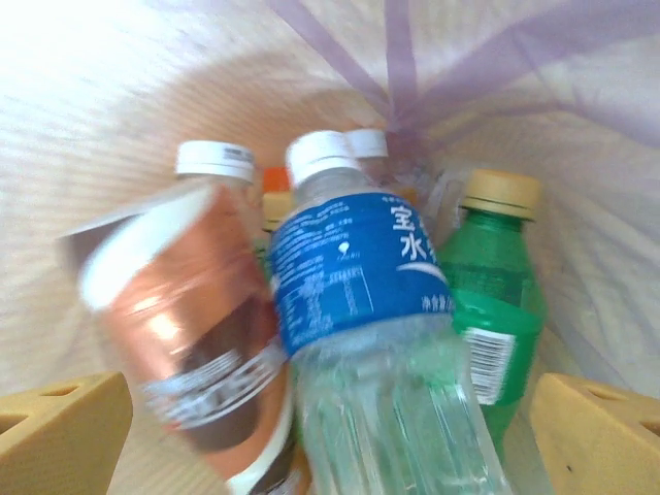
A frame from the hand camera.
**aligned with the blurred blue-labelled bottle at pixel column 351, row 268 within 22 millimeters?
1) Yes
2) No**
1) Yes

**Estimate the camera's range to the blurred blue-labelled bottle at pixel column 351, row 268.
1) 179 millimeters
2) 126 millimeters**
2) 126 millimeters

**Does the green bottle at pixel column 495, row 309 lie on the left-hand or right-hand side of the gripper?
1) left
2) right**
2) right

**Could you estimate how far the copper-coloured container at pixel column 186, row 330 is from the fingertips of the gripper?
1) 54 millimeters
2) 15 millimeters
3) 23 millimeters
4) 35 millimeters**
1) 54 millimeters

